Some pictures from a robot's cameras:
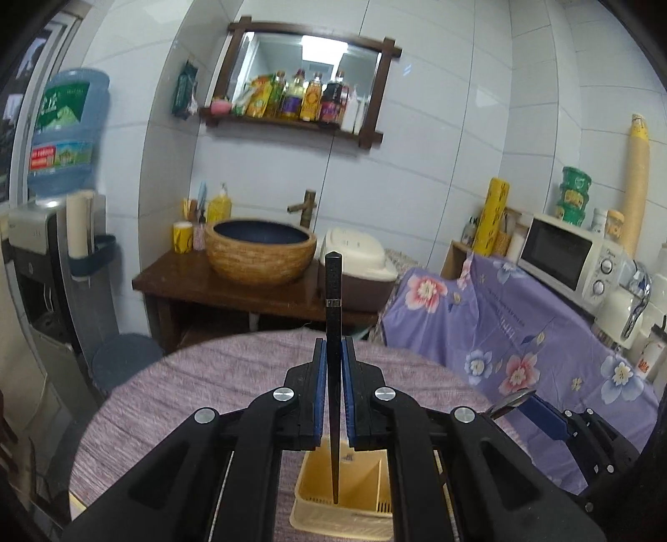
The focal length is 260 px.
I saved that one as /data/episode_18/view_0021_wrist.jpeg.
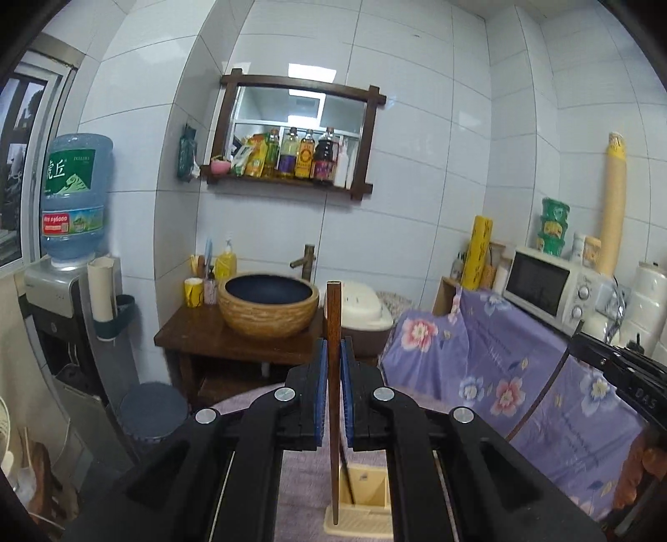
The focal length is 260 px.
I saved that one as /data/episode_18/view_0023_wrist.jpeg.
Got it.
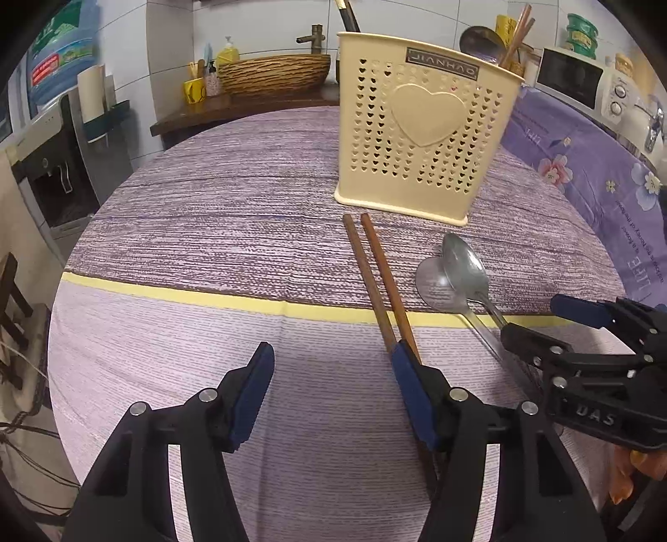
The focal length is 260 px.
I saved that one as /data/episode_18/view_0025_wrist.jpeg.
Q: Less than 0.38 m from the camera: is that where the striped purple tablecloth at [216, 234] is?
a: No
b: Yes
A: b
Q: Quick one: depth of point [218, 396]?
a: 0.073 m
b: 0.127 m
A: a
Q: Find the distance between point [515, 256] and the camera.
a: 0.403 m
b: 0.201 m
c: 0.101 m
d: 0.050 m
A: b
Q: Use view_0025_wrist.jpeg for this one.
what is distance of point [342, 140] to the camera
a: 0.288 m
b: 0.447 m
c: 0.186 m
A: c
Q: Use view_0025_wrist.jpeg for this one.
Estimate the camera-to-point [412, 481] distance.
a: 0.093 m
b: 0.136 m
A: a
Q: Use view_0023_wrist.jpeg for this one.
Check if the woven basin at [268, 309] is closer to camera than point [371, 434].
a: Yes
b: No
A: b
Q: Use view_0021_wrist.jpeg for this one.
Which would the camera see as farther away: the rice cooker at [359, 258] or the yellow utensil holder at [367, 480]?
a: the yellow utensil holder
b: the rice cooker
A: b
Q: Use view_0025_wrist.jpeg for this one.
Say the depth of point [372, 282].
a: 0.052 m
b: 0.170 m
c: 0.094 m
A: b
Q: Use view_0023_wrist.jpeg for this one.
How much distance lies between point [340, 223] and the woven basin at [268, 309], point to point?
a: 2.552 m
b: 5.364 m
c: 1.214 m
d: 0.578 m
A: d
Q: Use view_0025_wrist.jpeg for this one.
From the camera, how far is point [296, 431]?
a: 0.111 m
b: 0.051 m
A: a
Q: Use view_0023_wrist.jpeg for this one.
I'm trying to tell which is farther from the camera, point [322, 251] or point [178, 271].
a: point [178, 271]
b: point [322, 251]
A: b
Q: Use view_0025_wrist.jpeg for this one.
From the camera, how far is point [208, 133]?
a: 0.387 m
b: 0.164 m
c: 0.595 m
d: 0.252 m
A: a
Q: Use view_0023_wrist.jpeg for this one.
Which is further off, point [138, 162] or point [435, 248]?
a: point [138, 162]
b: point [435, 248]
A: b
